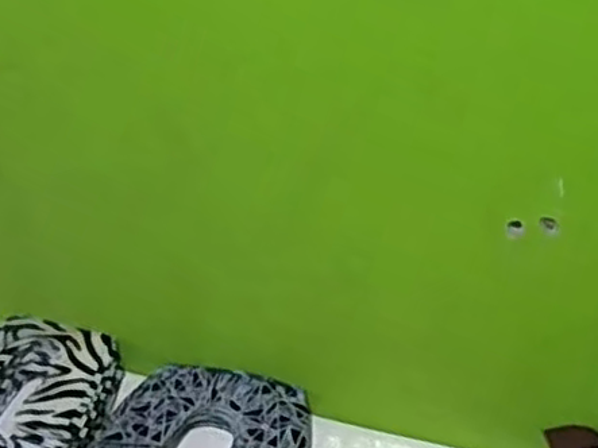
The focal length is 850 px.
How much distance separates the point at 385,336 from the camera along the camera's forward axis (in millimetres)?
747

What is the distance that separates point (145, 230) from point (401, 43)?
33.6cm

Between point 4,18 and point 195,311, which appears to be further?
point 195,311

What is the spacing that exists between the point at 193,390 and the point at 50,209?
230mm

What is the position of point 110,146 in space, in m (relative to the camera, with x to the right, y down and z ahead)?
(-0.164, -0.068, 0.779)

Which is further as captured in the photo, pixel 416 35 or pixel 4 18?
pixel 4 18

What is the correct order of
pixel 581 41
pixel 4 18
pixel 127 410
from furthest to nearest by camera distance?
pixel 127 410
pixel 4 18
pixel 581 41

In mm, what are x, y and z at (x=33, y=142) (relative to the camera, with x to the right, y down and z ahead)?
(-241, -75, 819)

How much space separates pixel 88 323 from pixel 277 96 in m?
0.40

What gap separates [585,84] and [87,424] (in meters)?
0.55

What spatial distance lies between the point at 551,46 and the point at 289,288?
32.3cm

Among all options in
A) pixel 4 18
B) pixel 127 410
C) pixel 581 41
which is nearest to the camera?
pixel 581 41

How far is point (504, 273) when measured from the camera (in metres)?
0.66

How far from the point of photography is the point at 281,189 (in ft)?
2.32

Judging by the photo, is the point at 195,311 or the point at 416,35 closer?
the point at 416,35

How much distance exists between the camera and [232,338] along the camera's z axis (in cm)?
83.2

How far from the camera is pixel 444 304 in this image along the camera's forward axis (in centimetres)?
70.2

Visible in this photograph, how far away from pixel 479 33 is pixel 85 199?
1.429ft

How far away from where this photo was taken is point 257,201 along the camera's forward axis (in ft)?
2.39

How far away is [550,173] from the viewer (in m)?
0.60

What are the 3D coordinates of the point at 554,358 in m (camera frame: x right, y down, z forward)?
(0.211, 0.111, 0.686)

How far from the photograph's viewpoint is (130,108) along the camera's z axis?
0.75 meters

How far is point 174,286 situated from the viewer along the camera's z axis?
84.1 cm
